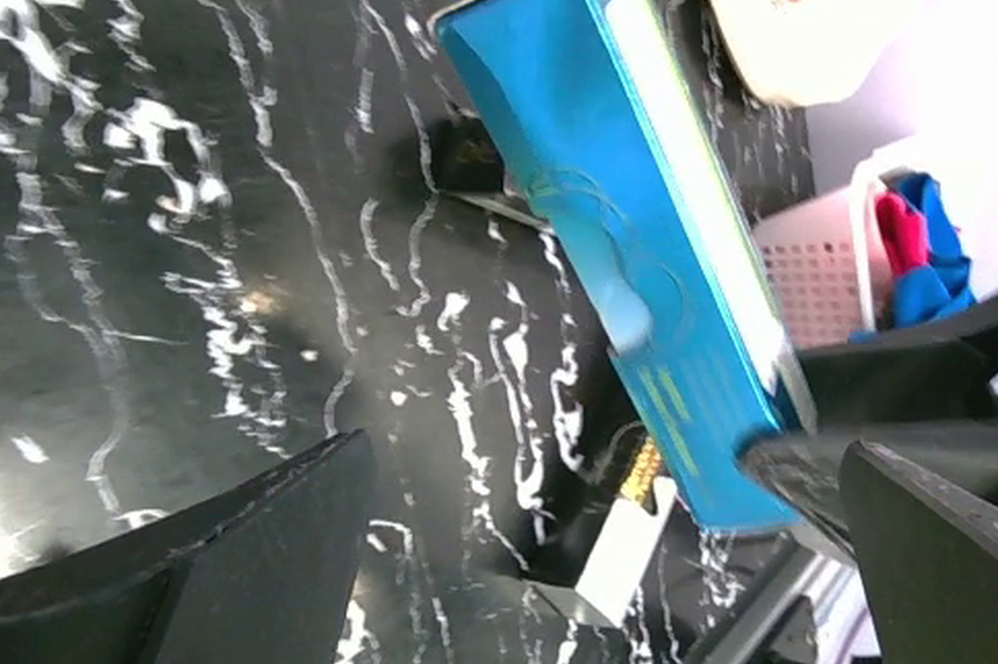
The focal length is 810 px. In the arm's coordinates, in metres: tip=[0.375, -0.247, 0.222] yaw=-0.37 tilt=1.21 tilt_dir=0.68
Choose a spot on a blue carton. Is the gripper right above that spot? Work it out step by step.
Blue carton: at (561, 54)
Going straight down, the gripper lands at: (127, 431)
Error right in the picture ≈ 0.014 m
Error up in the picture ≈ 0.089 m
Picture right, in the arm's axes = (cos(yaw), sin(yaw)) = (cos(-0.37), sin(-0.37)) = (0.932, -0.362)
Picture up, in the arm's axes = (-sin(yaw), cos(yaw)) = (0.362, 0.932)
Move = error right × picture right + error up × picture up = 0.014 × (0.932, -0.362) + 0.089 × (0.362, 0.932) = (0.045, 0.078) m
New position = tip + move = (0.375, -0.247) + (0.045, 0.078) = (0.420, -0.169) m
Length of the move = √(0.045² + 0.078²) = 0.090 m
Lined up (within 0.02 m)? 0.090 ≥ 0.02, so no
